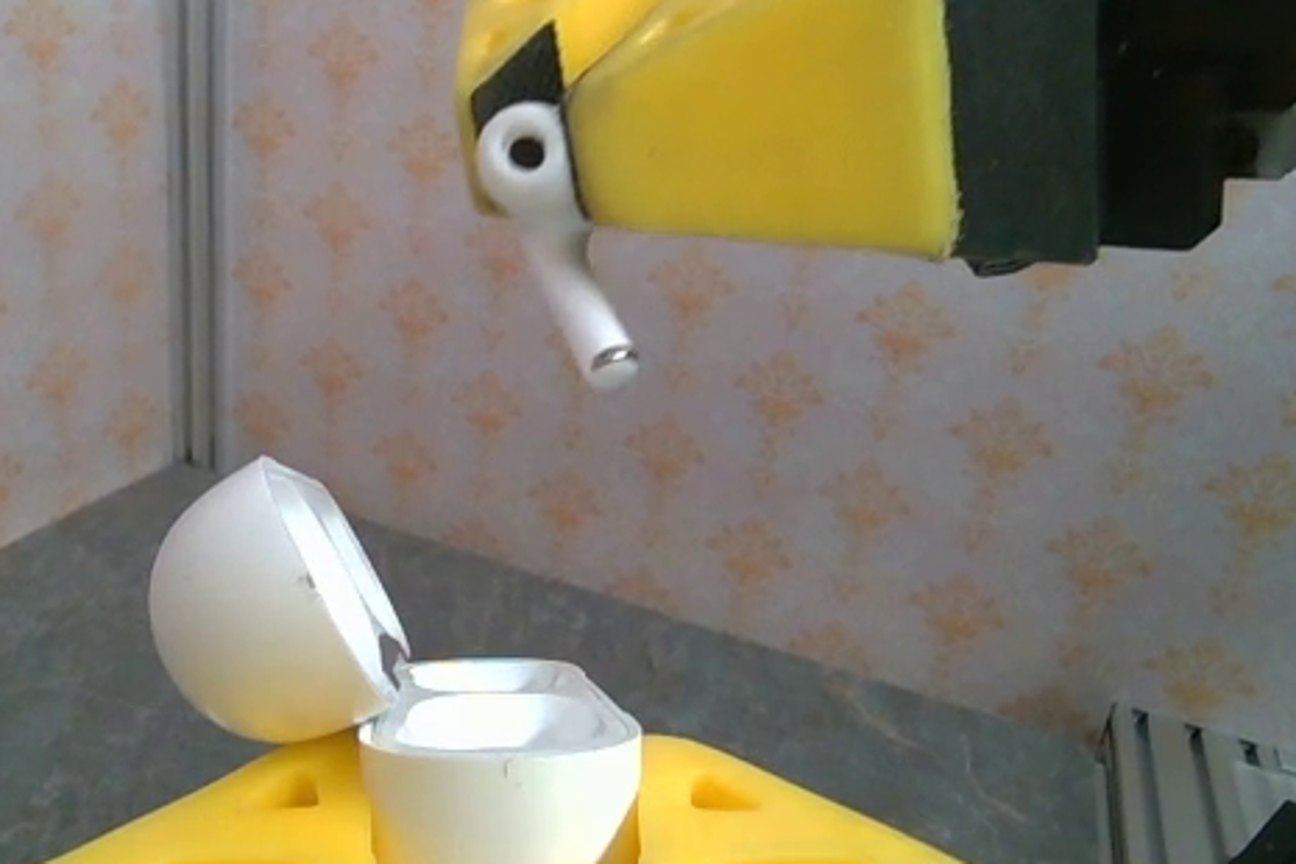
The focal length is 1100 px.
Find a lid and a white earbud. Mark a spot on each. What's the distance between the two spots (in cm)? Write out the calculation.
Lid: at (277, 636), depth ≈ 7.5 cm
White earbud: at (525, 168), depth ≈ 11.2 cm
Difference across the image ≈ 4.3 cm
Depth difference = 11.2 - 7.5 = 3.7 cm
Straight-line distance = sqrt(difference across the image^2 + depth difference^2) = sqrt(4.3^2 + 3.7^2) = 5.7 cm
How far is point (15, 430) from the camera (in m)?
0.79
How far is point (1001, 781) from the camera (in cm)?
61.6
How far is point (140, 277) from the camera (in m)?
0.88
